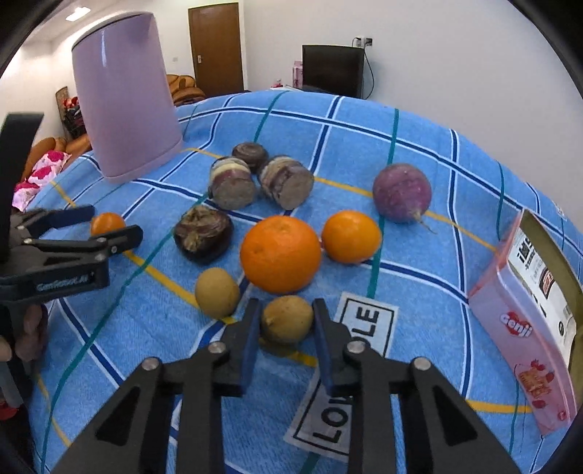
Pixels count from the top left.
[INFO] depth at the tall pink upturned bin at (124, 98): 16 cm
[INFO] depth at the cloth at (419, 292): 13 cm
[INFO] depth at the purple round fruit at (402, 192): 15 cm
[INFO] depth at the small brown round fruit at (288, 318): 10 cm
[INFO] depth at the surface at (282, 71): 219 cm
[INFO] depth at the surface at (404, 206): 15 cm
